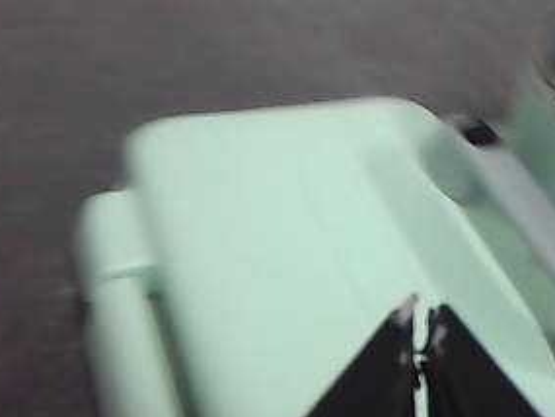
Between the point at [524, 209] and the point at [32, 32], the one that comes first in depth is the point at [524, 209].
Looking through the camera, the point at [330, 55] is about 66.7 centimeters away.
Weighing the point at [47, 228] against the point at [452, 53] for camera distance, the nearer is the point at [47, 228].
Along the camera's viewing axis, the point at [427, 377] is 10.4 centimeters out.
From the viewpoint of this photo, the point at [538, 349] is 35.5 centimeters away.
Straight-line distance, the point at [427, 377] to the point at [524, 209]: 27.9 centimeters.
